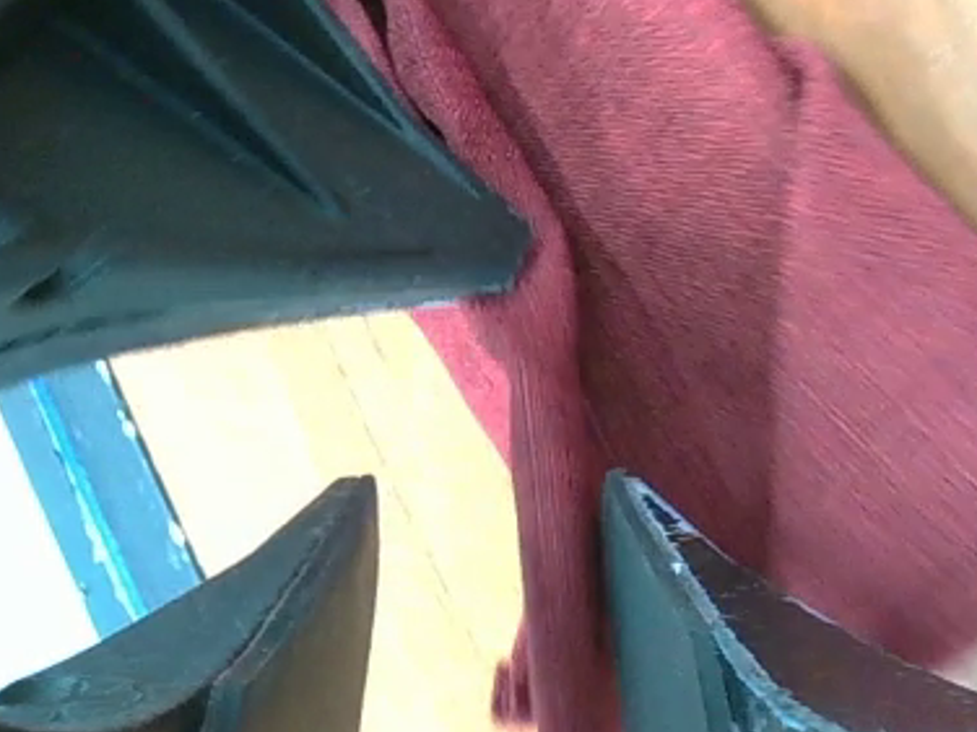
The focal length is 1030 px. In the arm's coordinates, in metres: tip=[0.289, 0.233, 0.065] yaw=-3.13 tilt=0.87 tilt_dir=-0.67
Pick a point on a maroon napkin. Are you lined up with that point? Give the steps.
Maroon napkin: at (754, 320)
Spot straight below the gripper: (677, 398)
Offset right in the picture ≈ 0.014 m
Offset up in the picture ≈ 0.018 m
Picture right, in the arm's axes = (cos(yaw), sin(yaw)) = (cos(-3.13), sin(-3.13)) = (-1.000, -0.012)
Picture up, in the arm's axes = (-sin(yaw), cos(yaw)) = (0.012, -1.000)
Move = offset right × picture right + offset up × picture up = 0.014 × (-1.000, -0.012) + 0.018 × (0.012, -1.000) = (-0.014, -0.018) m
Goal = tip + move = (0.289, 0.233) + (-0.014, -0.018) = (0.275, 0.215) m
Length of the move = √((-0.014)² + (-0.018)²) = 0.023 m
Lined up (within 0.02 m)? 0.023 ≥ 0.02, so no
